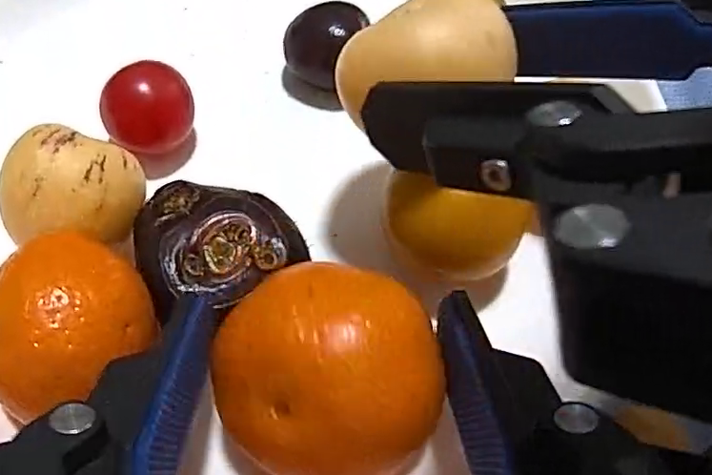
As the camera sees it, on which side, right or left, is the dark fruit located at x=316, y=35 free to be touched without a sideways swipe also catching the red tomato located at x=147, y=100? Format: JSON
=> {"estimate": "right"}
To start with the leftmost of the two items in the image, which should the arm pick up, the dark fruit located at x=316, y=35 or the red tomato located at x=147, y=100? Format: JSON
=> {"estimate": "the red tomato"}
